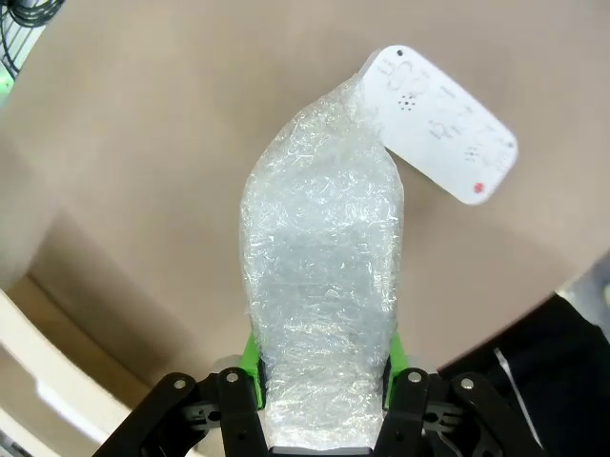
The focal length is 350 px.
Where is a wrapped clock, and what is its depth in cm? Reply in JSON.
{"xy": [323, 286], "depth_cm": 11.6}
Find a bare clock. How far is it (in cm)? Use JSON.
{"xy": [440, 126], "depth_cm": 22.8}
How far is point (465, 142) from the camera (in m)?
0.232
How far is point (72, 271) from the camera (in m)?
0.353
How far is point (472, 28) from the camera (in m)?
0.231
